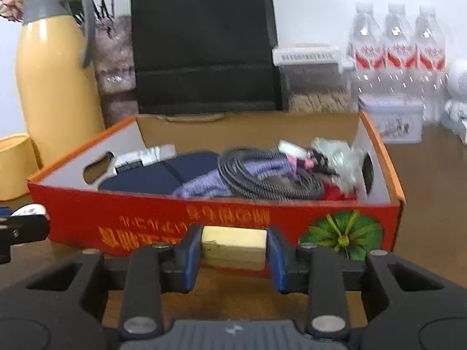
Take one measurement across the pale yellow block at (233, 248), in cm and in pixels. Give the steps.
True size ≈ 1.8 cm
Edge pixels: (232, 269), (235, 227)
Size in the image = sqrt((235 - 232)^2 + (269 - 227)^2) = 42 px
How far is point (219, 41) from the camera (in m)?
0.497
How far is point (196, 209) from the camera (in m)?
0.216
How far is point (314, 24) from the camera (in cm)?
55.3
